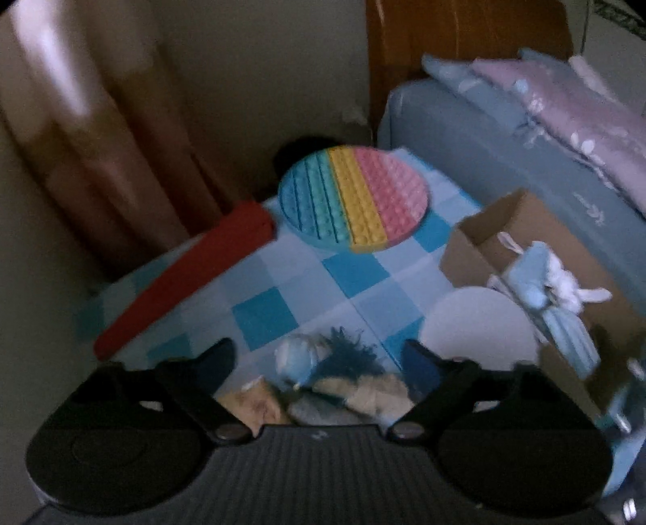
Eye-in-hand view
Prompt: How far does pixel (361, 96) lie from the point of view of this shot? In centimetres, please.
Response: 100.6 centimetres

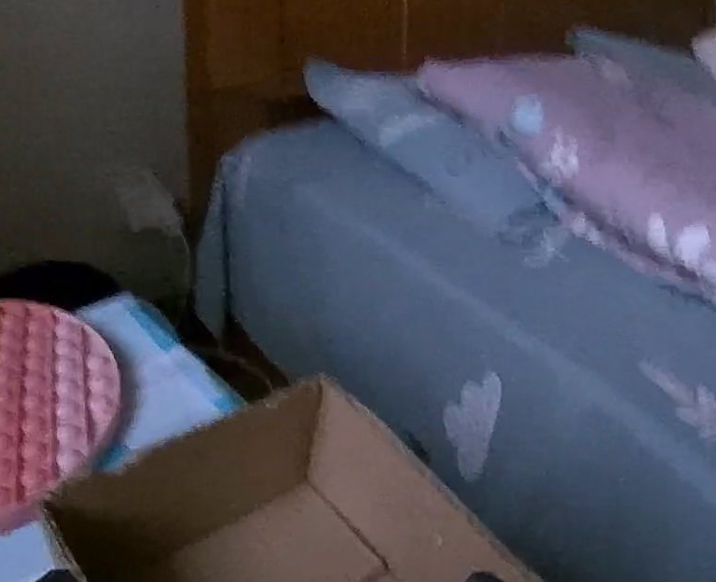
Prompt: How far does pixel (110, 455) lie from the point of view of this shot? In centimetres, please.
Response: 33.6 centimetres

